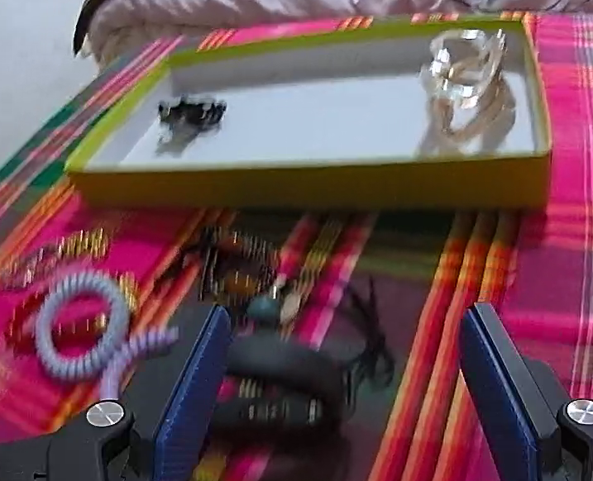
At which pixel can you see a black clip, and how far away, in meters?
(283, 380), 0.144 meters

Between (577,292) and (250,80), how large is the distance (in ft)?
0.944

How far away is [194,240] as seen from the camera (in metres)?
0.271

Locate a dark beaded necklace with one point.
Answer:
[237, 264]

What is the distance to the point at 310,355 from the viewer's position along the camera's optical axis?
5.87 inches

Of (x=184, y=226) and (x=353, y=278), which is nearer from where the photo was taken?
(x=353, y=278)

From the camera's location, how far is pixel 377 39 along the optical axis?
0.332m

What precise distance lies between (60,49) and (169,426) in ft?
5.557

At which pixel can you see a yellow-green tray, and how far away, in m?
(312,183), 0.243 m

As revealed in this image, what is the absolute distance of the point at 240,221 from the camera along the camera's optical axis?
271 millimetres

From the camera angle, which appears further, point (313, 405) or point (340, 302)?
point (340, 302)

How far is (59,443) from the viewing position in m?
0.072

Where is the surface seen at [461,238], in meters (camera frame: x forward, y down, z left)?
(0.222, 0.000, -0.074)

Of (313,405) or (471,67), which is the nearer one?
(313,405)

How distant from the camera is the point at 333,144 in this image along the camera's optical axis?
293 millimetres

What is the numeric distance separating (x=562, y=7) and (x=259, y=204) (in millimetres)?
506

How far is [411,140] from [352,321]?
0.396 feet

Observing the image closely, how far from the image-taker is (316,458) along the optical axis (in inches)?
6.63

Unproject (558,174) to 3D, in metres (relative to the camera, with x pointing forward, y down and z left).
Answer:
(0.230, -0.031, -0.131)

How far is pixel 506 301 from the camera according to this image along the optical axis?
19.1cm
